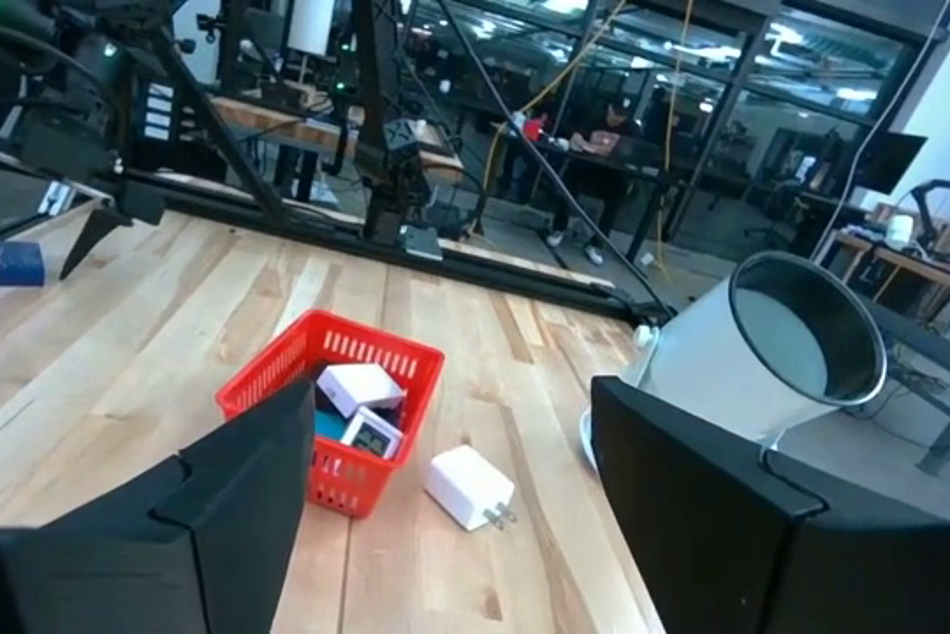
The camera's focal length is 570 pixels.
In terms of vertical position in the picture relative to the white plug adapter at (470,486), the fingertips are further up.
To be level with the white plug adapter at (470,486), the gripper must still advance 7.8 inches.
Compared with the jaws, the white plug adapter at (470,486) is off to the right.
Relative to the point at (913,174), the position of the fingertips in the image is lower.
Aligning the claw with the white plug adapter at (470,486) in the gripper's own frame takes 1.1 inches to the right and 6.7 inches down.
